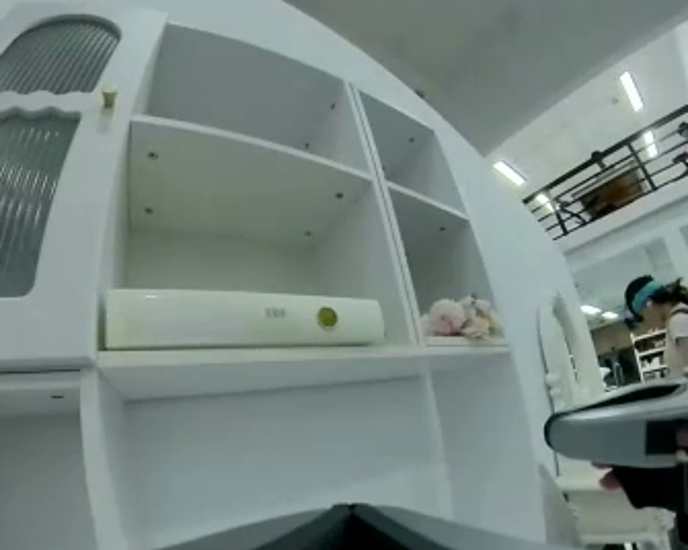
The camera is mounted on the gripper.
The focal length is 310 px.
Q1. How far away does point (x=584, y=230) sit from the point where this was shot?
A1. 3.31 metres

Q2. the depth at point (x=551, y=282)?
A2. 1.63 metres

Q3. Measure how much further back point (x=485, y=74) is relative to point (x=454, y=165).
A3. 2.11 metres

Q4. Is point (x=228, y=181) nearer to the point the photo was taken from than point (x=261, y=278)? Reply YES or NO.
A4. YES

